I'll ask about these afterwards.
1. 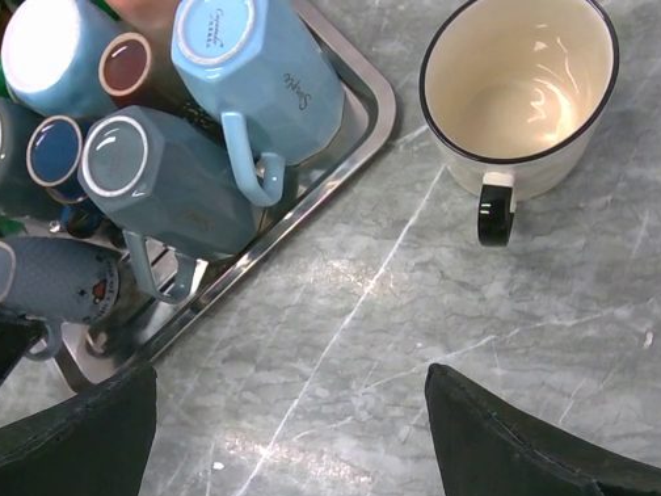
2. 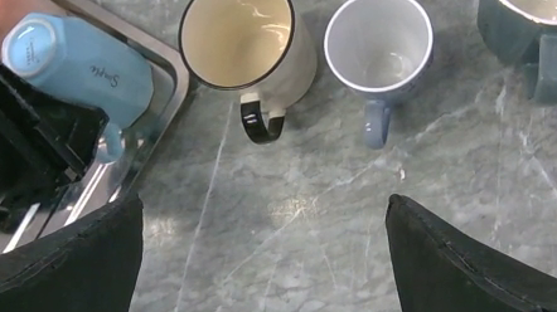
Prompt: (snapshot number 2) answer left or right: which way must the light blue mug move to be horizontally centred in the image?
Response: right

